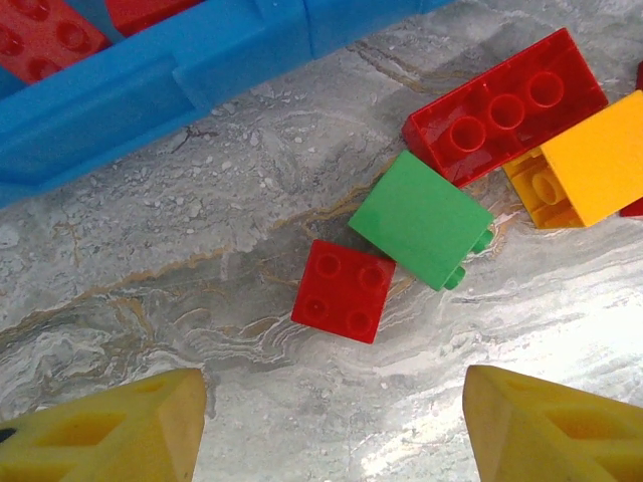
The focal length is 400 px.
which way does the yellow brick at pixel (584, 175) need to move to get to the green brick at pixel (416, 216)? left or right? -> left
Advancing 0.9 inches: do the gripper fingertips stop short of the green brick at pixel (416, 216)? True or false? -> True
